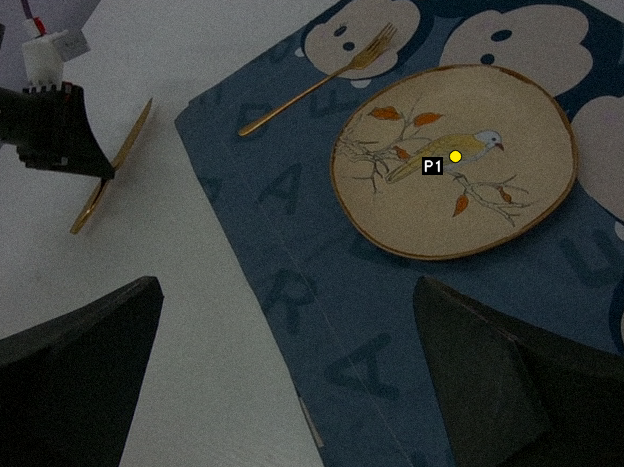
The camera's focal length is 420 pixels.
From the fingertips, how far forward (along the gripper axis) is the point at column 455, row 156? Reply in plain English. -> I'd say 0.212 m.
